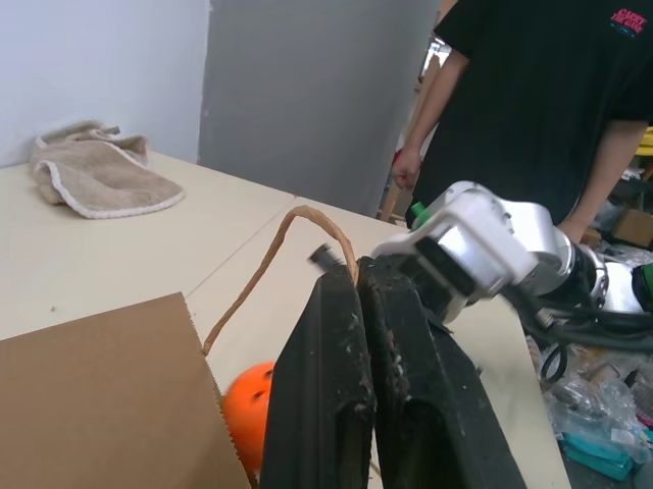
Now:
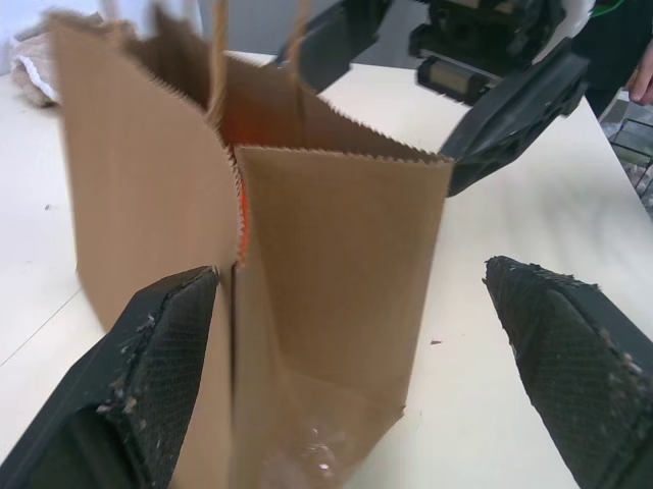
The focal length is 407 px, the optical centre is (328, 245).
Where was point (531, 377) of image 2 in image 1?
on the gripper
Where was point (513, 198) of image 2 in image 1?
hidden
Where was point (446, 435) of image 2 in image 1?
out of view
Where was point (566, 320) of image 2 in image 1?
on the gripper
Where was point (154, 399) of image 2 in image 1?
on the gripper
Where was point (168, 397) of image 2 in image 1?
on the gripper
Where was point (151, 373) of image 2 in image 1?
on the gripper
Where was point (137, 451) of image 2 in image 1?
on the gripper
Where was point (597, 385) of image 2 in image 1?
on the gripper
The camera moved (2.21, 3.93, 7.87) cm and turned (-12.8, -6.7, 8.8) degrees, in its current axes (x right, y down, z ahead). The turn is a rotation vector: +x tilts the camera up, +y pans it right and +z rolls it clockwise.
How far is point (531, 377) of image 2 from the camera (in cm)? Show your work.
In image 1: it moves with the camera, so can't triangulate
Estimated depth ≈ 8.1 cm
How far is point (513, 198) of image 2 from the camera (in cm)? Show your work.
In image 1: hidden, so can't triangulate
Estimated depth ≈ 35.0 cm
